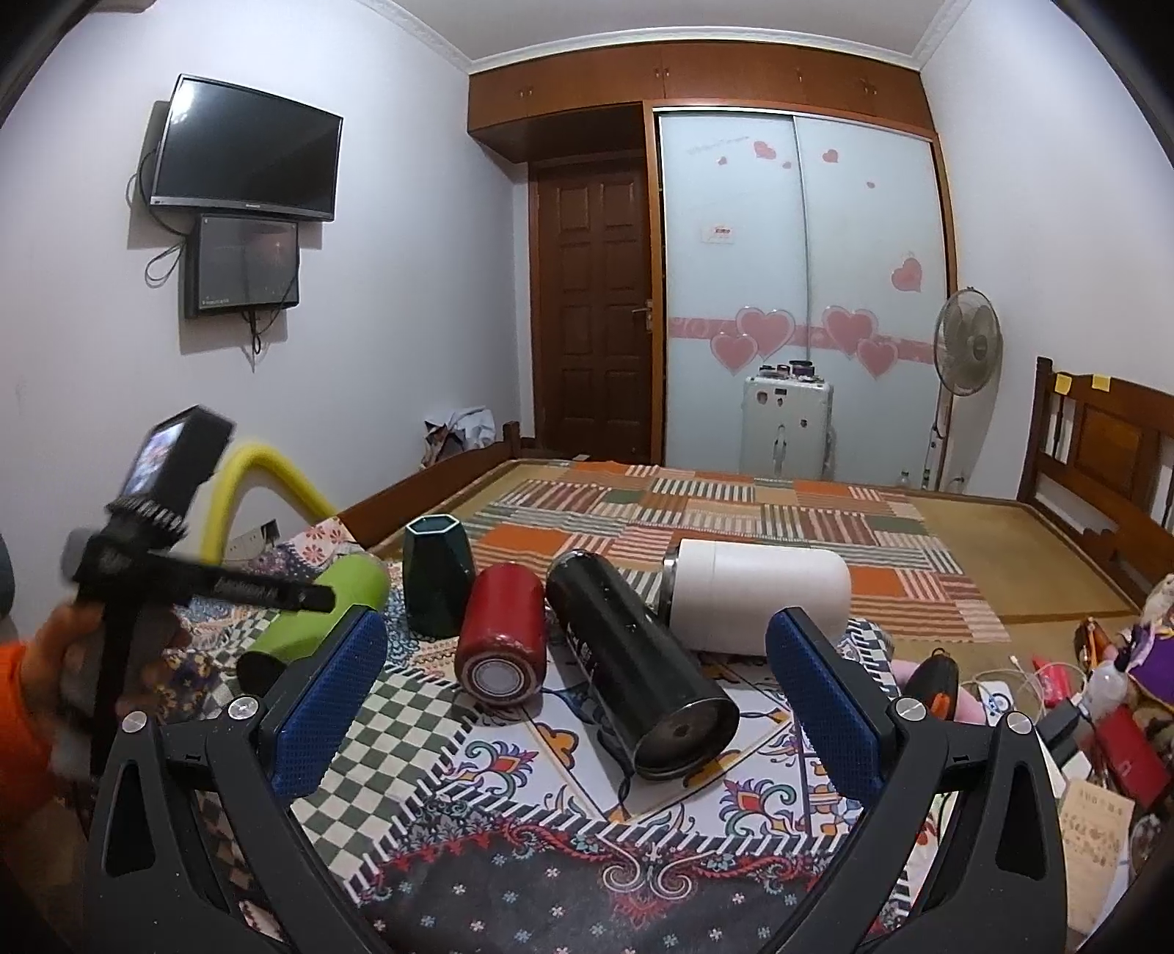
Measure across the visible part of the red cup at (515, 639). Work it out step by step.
Actual size ≈ 5.4 cm
Endpoints: (461, 630), (546, 645)
Apparent size = √((546 - 461)² + (645 - 630)²) = 86 px
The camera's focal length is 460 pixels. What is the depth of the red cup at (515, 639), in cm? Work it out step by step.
Distance from the camera = focal length · actual size / apparent size = 460 · 5.4 / 86 = 28.9 cm
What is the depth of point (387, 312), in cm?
169.2
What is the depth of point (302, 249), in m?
1.192
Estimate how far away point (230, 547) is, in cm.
107.2
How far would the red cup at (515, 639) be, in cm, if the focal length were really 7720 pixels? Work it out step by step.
Distance from the camera = focal length · actual size / apparent size = 7720 · 5.4 / 86 = 484.7 cm
